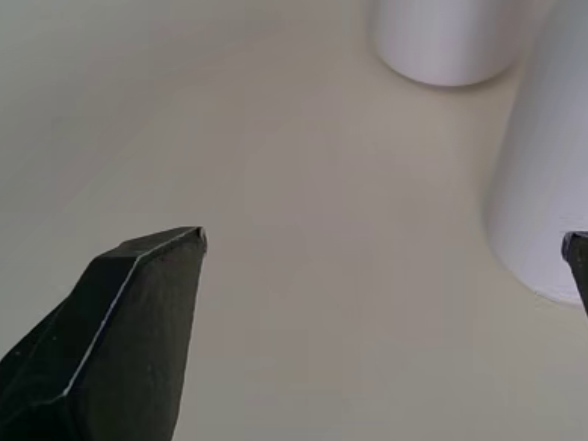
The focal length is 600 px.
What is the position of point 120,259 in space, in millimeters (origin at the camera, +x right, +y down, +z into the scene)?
(-22, 5, 77)

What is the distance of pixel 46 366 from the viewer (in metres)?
0.063

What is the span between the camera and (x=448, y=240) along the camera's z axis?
0.255 metres

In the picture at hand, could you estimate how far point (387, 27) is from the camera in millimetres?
281

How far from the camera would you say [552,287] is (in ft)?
0.763

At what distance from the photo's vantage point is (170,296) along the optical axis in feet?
0.284

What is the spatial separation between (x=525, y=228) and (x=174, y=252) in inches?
6.60

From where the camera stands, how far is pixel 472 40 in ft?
0.905

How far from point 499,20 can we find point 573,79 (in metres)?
0.121

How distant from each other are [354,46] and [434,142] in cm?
7.8

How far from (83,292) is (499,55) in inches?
10.77

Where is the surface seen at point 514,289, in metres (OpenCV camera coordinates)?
(0.091, 0.028, 0.241)

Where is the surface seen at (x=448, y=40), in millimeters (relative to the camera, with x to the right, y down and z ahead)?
(73, -85, 273)

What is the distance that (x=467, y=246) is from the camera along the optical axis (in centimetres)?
25.3

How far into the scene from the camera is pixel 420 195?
0.269 m

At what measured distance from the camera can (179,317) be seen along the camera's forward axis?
91 mm

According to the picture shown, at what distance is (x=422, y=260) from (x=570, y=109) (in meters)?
0.098
